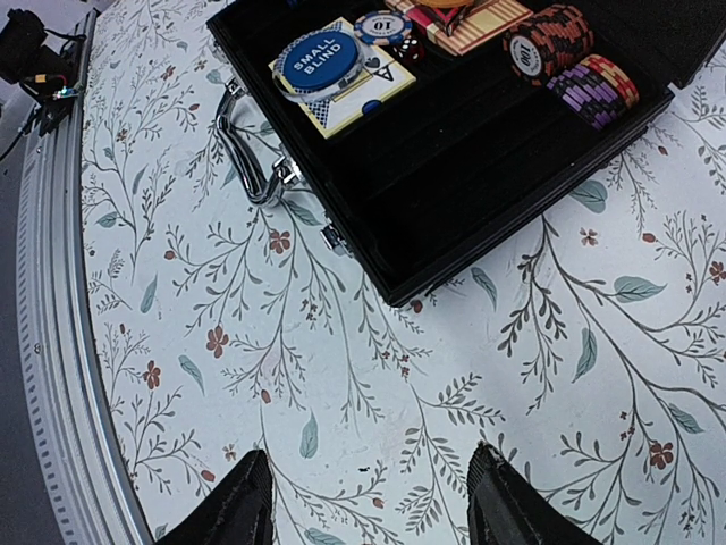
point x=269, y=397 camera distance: 208 mm
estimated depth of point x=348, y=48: 208 mm
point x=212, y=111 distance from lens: 279 mm
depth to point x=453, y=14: 199 mm
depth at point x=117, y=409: 236 mm
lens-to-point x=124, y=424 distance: 232 mm
